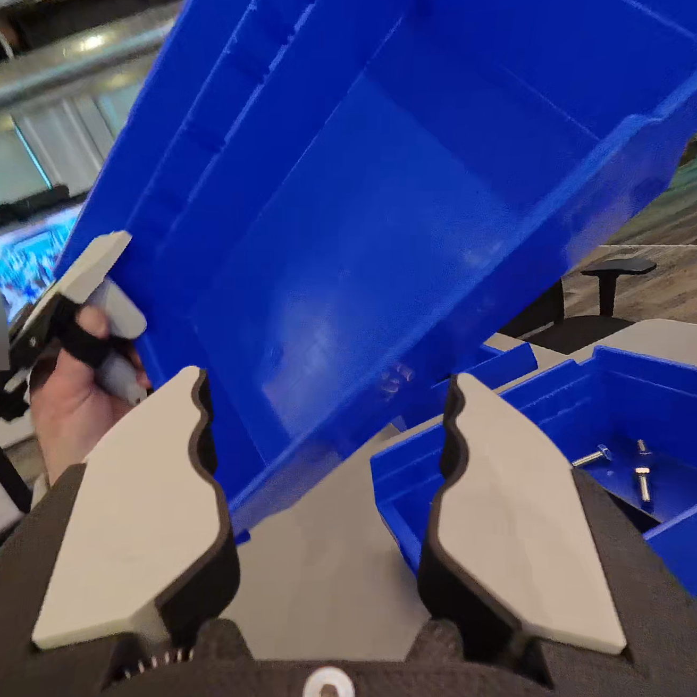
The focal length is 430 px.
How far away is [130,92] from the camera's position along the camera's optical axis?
4143mm

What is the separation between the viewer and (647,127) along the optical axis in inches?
4.83

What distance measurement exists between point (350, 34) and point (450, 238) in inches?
5.42

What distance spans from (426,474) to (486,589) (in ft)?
1.33

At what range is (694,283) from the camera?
2574 mm

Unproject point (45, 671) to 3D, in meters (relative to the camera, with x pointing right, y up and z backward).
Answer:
(-0.039, -0.042, -0.049)

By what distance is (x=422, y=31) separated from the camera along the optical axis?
27.0 centimetres

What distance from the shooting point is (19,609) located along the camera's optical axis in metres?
0.06

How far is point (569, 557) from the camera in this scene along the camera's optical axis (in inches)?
2.71

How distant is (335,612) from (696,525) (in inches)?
11.66

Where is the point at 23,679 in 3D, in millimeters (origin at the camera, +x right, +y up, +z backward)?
(-42, -43, -48)

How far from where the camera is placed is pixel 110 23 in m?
3.58

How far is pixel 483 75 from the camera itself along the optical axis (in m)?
0.24

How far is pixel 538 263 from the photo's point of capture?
0.15 m

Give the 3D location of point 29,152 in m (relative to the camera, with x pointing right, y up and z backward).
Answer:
(-2.865, 1.684, -3.941)

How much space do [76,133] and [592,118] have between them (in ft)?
16.18

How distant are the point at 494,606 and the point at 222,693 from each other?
4.0cm
